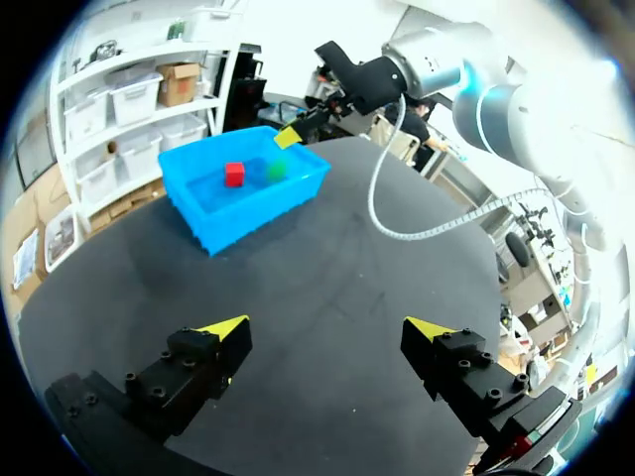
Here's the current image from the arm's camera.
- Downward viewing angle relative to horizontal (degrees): 45
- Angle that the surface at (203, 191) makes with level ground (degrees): 2
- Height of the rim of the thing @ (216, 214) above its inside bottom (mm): 69
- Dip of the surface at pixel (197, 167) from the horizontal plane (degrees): 86
